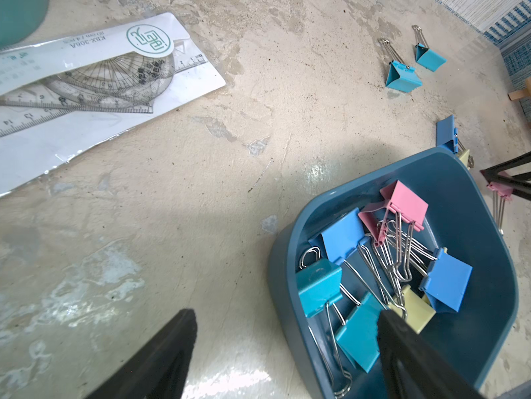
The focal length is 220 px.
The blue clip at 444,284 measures 1.5 inches across.
